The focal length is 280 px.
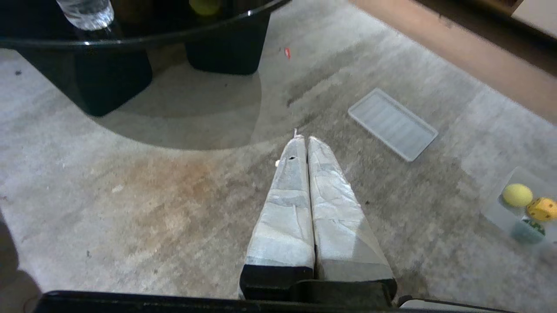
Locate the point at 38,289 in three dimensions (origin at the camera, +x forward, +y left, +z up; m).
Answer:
(0.608, 0.521, -0.281)

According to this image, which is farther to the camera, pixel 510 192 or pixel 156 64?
pixel 156 64

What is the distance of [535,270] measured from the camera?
28.86 inches

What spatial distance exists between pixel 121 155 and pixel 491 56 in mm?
1512

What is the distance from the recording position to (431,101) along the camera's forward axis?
3.382 ft

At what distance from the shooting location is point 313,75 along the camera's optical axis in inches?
41.25

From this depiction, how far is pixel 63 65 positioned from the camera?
2.206 feet

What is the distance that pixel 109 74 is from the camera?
78.9 centimetres

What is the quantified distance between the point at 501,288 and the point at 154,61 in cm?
125.3

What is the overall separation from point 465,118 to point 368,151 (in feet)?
1.40

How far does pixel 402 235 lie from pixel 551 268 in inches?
15.73

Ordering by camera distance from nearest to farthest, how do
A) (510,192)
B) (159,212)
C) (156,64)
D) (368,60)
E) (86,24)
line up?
(86,24) < (159,212) < (510,192) < (156,64) < (368,60)

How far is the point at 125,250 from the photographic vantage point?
0.67m

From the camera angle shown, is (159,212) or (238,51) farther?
(238,51)

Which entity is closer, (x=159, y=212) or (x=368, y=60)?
(x=159, y=212)

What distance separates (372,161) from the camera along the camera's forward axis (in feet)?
2.84

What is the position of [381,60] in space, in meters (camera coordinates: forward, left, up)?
(1.134, -0.419, 0.406)

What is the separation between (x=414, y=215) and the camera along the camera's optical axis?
783mm

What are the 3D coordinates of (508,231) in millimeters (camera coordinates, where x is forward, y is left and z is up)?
(773, -638, -198)

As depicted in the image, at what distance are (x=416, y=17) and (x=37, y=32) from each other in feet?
4.78

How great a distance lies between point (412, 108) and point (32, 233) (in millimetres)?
1179

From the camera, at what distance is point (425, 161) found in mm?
886

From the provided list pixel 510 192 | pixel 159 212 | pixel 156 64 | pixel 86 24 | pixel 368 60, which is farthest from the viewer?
pixel 368 60
